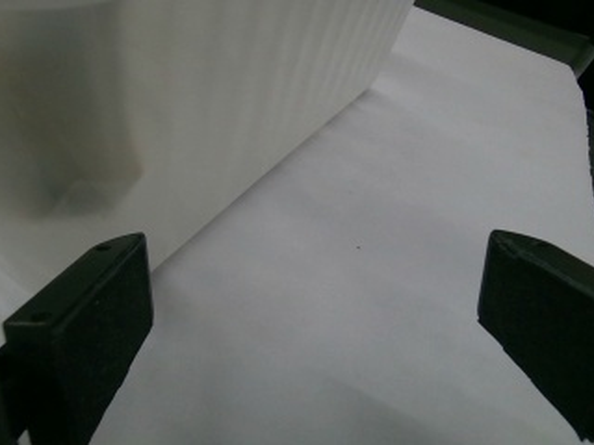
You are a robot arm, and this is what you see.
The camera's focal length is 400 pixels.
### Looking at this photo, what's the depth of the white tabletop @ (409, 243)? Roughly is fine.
7 inches

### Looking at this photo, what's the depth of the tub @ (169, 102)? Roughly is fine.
4 inches

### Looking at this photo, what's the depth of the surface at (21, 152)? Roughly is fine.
3 inches

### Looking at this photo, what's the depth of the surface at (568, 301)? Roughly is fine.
3 inches

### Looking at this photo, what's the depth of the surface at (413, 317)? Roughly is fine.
6 inches

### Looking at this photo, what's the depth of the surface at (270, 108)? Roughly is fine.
6 inches

